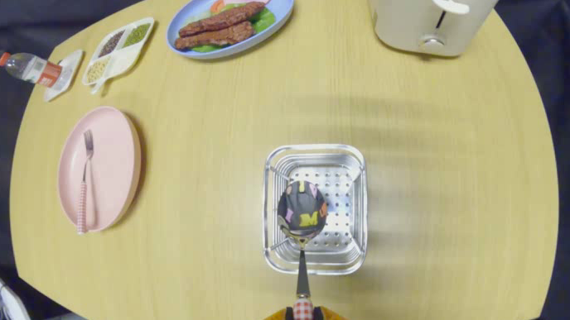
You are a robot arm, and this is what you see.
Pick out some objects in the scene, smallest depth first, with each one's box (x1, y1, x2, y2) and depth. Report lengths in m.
silver metal basket: [263, 144, 368, 275]; 0.284 m
pink plate: [58, 107, 142, 232]; 0.317 m
white divided tray: [82, 17, 155, 92]; 0.323 m

